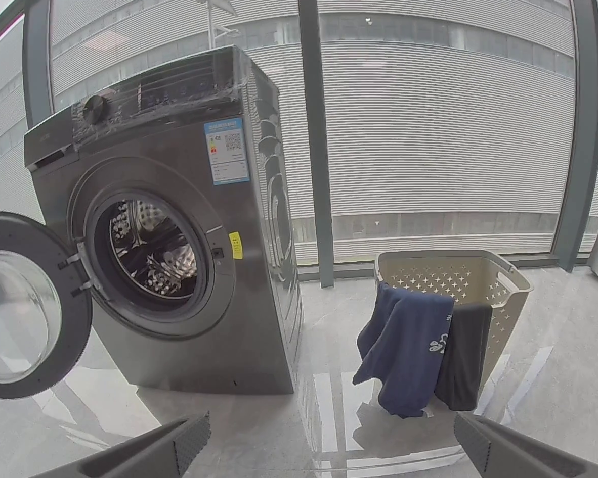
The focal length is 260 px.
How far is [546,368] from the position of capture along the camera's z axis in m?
0.576

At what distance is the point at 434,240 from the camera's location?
1307mm

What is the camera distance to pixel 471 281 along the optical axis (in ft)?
2.321

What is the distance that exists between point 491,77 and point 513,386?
1355 millimetres

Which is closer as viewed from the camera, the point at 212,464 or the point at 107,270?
the point at 212,464

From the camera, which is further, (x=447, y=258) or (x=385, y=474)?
(x=447, y=258)

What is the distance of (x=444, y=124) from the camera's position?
1.105 m

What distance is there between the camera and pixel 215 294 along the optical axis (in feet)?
1.863

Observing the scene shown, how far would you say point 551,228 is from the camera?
1.214 meters

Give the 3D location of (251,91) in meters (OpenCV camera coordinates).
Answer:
(-0.088, -0.271, 0.456)

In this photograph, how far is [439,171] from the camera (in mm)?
1185

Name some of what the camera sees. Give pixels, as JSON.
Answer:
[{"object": "tall glass windows", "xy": [446, 88]}]

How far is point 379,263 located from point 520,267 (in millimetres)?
1206

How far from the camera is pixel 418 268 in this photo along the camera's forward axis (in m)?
0.725

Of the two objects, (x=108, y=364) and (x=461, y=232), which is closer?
(x=108, y=364)

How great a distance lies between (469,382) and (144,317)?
0.824 metres

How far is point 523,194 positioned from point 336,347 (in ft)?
4.410

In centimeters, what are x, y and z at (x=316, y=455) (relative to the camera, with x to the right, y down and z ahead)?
(3.2, 51.5, 49.7)
